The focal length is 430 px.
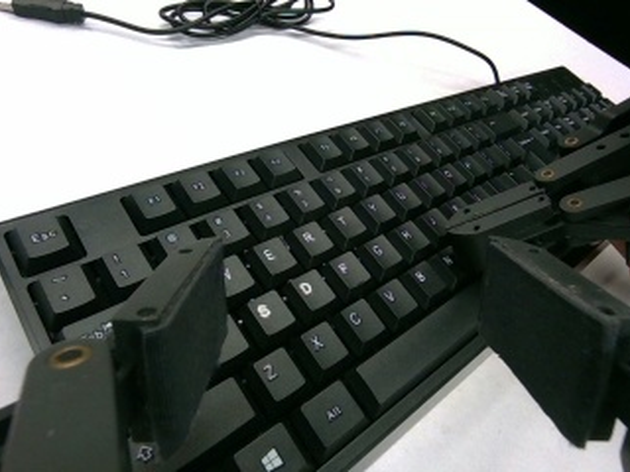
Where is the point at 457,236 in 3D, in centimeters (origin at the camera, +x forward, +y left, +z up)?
(18.6, -6.2, 0.0)

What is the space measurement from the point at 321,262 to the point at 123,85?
0.497 feet

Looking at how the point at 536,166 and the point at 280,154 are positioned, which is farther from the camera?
the point at 536,166

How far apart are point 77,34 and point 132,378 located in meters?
0.252

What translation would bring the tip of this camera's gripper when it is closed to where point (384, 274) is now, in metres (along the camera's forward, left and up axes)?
(0.060, -0.017, -0.008)

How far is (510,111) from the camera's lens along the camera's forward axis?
286mm

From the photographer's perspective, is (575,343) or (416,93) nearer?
(575,343)

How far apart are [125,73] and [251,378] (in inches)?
7.40

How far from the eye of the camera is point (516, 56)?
40.1cm

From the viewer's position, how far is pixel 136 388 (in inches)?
2.61

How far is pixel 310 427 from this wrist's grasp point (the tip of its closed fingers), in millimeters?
55

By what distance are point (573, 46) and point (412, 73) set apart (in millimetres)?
268

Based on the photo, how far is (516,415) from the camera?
0.172m

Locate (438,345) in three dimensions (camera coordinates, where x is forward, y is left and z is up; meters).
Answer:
(0.162, -0.047, -0.042)

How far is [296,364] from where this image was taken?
0.143 metres

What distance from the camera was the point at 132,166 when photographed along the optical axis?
19.8 cm

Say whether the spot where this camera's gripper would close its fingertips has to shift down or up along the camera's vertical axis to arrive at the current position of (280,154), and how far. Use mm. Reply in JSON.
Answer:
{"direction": "up", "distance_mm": 45}

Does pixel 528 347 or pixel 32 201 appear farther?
pixel 32 201

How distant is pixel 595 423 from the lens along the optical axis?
0.220ft

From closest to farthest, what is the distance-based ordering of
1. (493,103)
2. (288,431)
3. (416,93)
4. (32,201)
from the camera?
(288,431) → (32,201) → (493,103) → (416,93)

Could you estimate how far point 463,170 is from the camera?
23.0 cm

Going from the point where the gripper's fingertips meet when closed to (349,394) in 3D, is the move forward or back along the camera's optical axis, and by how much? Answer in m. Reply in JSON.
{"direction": "forward", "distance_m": 0.027}

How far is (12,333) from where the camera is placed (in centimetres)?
14.1

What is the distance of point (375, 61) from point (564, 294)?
11.37 inches

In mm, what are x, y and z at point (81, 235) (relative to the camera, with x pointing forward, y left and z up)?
(149, 81, 0)

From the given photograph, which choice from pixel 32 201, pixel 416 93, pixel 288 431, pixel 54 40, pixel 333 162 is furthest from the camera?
pixel 416 93

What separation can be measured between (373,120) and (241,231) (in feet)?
0.374
